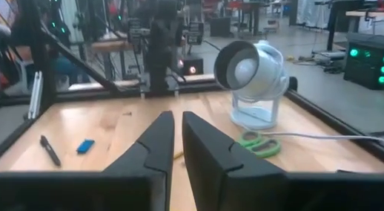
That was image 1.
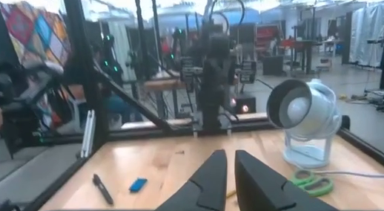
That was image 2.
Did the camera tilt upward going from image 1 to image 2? Yes.
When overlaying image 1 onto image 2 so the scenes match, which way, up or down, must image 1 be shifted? Down.
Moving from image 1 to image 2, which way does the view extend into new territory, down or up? Up.
